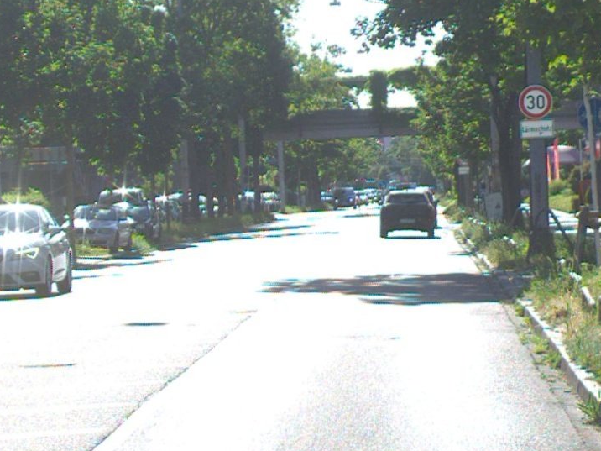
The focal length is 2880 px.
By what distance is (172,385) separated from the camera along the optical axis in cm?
2222

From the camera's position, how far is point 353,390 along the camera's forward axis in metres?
21.3

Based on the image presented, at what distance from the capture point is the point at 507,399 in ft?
67.1

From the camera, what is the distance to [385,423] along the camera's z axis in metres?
18.6

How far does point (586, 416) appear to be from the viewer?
18945 mm

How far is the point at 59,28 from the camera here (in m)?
65.8

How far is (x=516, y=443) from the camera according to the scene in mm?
17139

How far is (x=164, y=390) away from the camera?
21.5m
